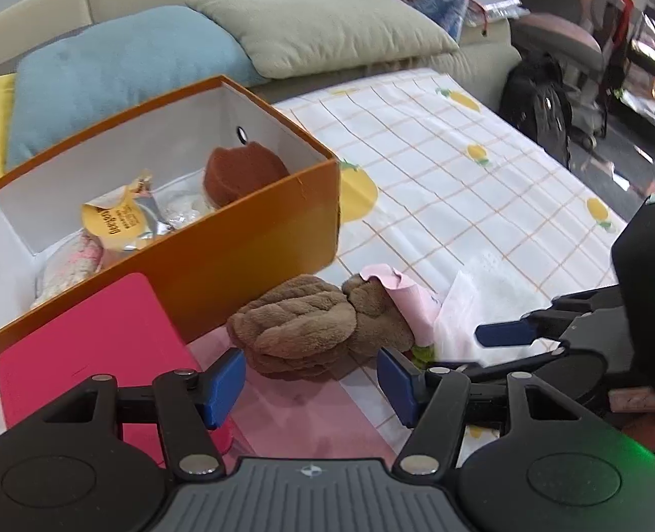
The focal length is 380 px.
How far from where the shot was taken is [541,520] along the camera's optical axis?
4.1cm

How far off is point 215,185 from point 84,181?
17.4cm

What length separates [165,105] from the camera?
1.120 feet

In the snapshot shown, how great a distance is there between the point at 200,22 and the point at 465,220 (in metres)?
0.554

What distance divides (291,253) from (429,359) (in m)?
0.132

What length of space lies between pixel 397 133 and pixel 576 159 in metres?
1.203

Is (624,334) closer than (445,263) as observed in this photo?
Yes

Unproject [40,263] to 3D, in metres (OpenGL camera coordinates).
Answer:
(-0.323, 0.003, -0.334)

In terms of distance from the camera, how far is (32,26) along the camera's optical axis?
639 mm

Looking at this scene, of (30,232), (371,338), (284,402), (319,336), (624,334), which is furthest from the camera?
(30,232)

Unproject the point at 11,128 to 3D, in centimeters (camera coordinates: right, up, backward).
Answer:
(-46.5, 20.6, -37.9)

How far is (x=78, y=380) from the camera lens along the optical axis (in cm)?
15.1

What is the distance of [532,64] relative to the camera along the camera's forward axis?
2.645 ft

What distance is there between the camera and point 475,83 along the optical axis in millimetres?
799

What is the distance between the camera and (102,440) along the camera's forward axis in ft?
0.194

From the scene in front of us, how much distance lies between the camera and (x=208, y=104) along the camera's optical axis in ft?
1.218

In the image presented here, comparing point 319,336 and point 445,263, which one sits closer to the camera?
point 319,336
